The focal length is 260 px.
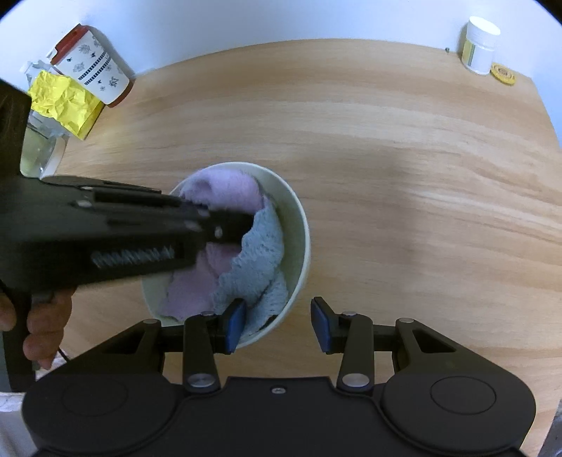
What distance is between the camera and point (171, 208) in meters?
0.143

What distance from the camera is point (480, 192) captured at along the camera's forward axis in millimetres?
165

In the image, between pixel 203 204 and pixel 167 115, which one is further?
pixel 167 115

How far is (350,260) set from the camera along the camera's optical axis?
0.186 metres

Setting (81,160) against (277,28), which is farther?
(81,160)

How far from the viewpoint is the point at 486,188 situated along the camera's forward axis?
0.537 feet

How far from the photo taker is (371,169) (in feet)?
0.650

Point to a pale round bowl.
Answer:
(302, 225)

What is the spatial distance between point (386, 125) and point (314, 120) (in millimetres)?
68

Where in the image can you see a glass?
[39,155]

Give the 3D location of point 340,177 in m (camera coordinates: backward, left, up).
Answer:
(-0.204, -0.047, 0.054)

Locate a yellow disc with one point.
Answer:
(502,74)

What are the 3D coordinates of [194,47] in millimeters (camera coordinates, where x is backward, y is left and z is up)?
(-304, 138, 304)

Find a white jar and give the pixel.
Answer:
[479, 46]

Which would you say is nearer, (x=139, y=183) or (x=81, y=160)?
(x=139, y=183)

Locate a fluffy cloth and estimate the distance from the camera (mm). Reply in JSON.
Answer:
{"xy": [225, 190], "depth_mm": 154}

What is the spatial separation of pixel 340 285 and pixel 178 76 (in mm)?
377

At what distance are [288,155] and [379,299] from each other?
0.143 meters

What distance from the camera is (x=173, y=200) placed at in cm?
15.1

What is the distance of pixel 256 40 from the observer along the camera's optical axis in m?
0.283

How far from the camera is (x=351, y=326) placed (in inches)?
3.44

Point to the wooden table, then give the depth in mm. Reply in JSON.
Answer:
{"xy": [404, 176], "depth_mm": 189}

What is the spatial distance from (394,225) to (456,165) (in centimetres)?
8.1
